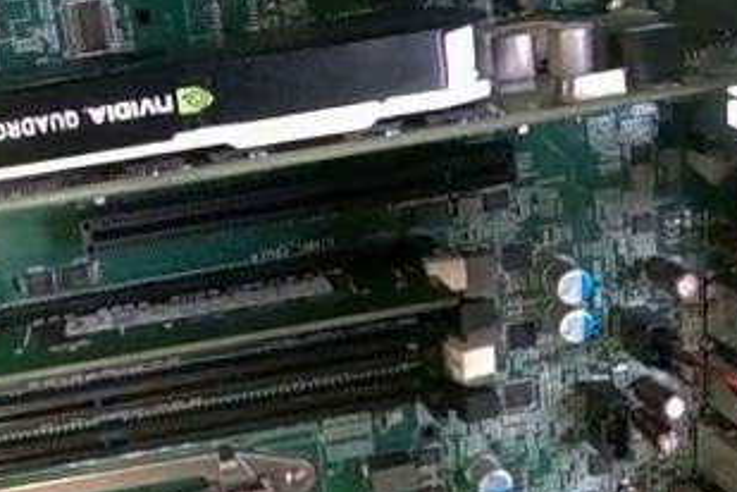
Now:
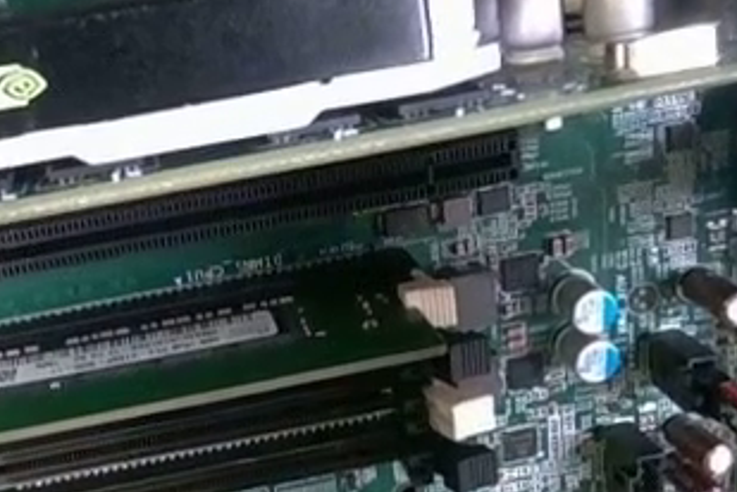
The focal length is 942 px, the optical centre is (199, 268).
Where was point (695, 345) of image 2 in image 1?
[654, 316]
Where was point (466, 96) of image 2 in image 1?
[467, 111]
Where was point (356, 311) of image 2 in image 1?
[391, 277]
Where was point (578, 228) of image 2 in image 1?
[562, 223]
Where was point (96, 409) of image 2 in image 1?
[201, 339]
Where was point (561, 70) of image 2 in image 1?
[532, 97]
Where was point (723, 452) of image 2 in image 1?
[677, 401]
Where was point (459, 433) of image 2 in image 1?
[467, 374]
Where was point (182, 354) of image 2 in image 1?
[261, 305]
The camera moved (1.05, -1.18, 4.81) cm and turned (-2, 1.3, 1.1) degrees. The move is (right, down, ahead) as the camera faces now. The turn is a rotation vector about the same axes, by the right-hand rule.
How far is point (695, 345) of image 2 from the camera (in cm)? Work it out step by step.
Same point in image 1: (654, 316)
Lens distortion: small
With the camera's turn undone = (654, 316) rotated by (2, -1.3, -1.1) degrees = (628, 274)
Shift in y = 274 − 345 = -71 px
Pixels from centre = 274 − 268 = 6 px
Depth = (focal length × move down − pixels from centre × move ahead) ÷ shift = (942 × (-1.18) − 6 × 4.81) ÷ (-71) = (-1111.56 − 28.86) ÷ (-71) = -1140.42 ÷ (-71) = 16.1 cm
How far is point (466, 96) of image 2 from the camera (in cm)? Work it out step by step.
Same point in image 1: (467, 111)
Lens distortion: small
With the camera's turn undone = (467, 111) rotated by (2, -1.3, -1.1) degrees = (442, 73)
Shift in x = 442 − 466 = -24 px
Pixels from centre = 442 − 199 = 243 px
Depth = (focal length × move right − pixels from centre × move ahead) ÷ shift = (942 × 1.05 − 243 × 4.81) ÷ (-24) = (989.1 − 1168.83) ÷ (-24) = -179.73 ÷ (-24) = 7.5 cm
